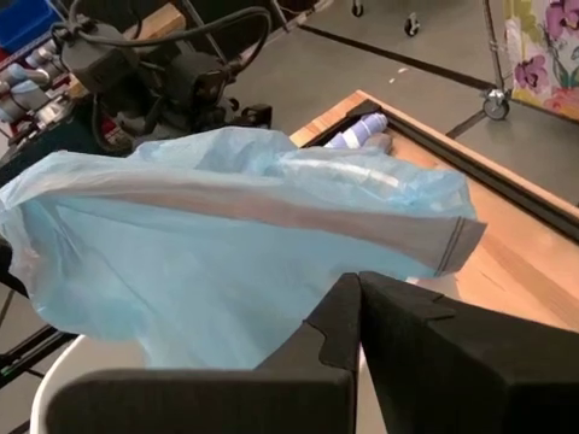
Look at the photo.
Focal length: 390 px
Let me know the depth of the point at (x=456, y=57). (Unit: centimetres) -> 240.7 centimetres
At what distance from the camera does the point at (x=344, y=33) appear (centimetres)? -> 364.2 centimetres
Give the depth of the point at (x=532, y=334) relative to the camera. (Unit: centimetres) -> 5.2 centimetres
